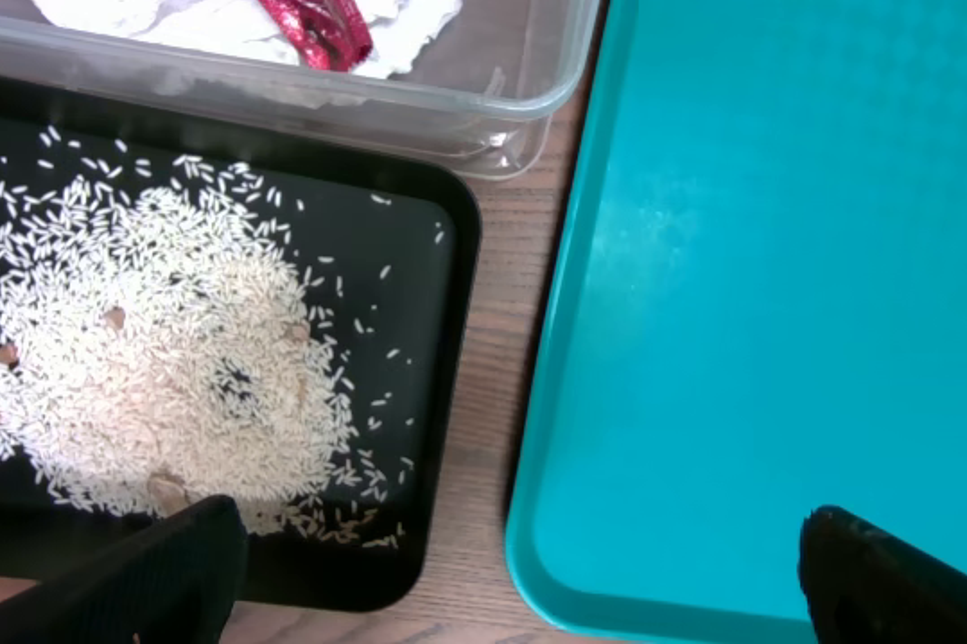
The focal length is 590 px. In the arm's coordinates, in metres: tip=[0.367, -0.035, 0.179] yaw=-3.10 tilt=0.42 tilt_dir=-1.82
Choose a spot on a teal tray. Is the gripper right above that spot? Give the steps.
Teal tray: pixel (820, 341)
Going straight down, the gripper lands at: (473, 369)
Error right in the image ≈ 0.178 m
Error up in the image ≈ 0.014 m
Image right, in the arm's axes = (cos(yaw), sin(yaw)) = (cos(-3.10), sin(-3.10)) = (-0.999, -0.042)
Image up, in the arm's axes = (-sin(yaw), cos(yaw)) = (0.042, -0.999)
Move = error right * image right + error up * image up = 0.178 * (-0.999, -0.042) + 0.014 * (0.042, -0.999) = (-0.177, -0.021) m
Goal = tip + move = (0.367, -0.035) + (-0.177, -0.021) = (0.190, -0.056) m
Distance to move = sqrt((-0.177)^2 + (-0.021)^2) = 0.178 m
Lined up (within 0.02 m)? 0.178 >= 0.02, so no
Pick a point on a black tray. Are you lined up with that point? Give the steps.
Black tray: pixel (18, 537)
Going straight down, the gripper lands at: (473, 369)
Error right in the image ≈ -0.197 m
Error up in the image ≈ -0.072 m
Image right, in the arm's axes = (cos(yaw), sin(yaw)) = (cos(-3.10), sin(-3.10)) = (-0.999, -0.042)
Image up, in the arm's axes = (-sin(yaw), cos(yaw)) = (0.042, -0.999)
Move = error right * image right + error up * image up = -0.197 * (-0.999, -0.042) + (-0.072) * (0.042, -0.999) = (0.194, 0.080) m
Goal = tip + move = (0.367, -0.035) + (0.194, 0.080) = (0.561, 0.045) m
Distance to move = sqrt(0.194^2 + 0.080^2) = 0.210 m
Lined up (within 0.02 m)? 0.210 >= 0.02, so no
